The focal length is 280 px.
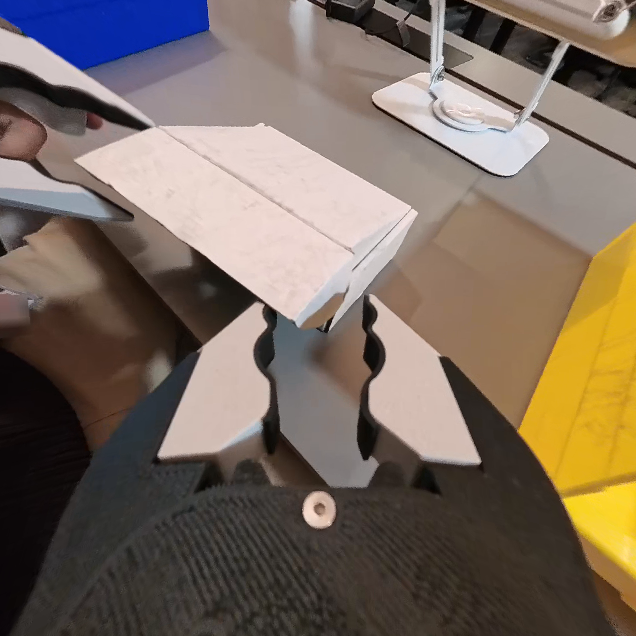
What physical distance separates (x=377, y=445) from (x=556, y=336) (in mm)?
246

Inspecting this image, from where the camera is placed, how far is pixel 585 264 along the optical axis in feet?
0.920

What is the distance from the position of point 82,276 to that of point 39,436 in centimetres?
17.1

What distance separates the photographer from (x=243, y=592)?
0.133 ft

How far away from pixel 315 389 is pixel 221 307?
0.310 feet

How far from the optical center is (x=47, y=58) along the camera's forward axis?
0.507 feet

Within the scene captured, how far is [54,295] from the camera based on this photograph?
27.1cm

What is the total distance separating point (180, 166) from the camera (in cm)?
15.6

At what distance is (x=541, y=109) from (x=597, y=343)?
1.581 feet

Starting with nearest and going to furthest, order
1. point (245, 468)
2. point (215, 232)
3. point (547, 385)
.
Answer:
point (245, 468) → point (215, 232) → point (547, 385)

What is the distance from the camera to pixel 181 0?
385 millimetres

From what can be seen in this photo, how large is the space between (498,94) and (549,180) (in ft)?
0.721

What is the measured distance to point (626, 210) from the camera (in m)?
0.333

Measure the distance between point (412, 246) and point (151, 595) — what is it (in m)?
0.276

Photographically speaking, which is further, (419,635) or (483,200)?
(483,200)

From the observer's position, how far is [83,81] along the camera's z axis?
0.162 meters

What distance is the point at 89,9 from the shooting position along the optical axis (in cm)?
31.5

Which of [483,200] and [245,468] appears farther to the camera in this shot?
[483,200]

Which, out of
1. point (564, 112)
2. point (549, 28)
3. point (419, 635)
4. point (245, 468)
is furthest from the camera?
point (564, 112)

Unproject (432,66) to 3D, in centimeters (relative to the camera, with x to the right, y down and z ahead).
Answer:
(16.1, -35.4, 38.7)

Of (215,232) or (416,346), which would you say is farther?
(215,232)

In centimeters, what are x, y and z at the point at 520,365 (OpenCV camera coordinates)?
(16.0, 3.7, 21.6)

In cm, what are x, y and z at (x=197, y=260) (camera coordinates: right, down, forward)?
(-10.1, -4.8, 23.0)
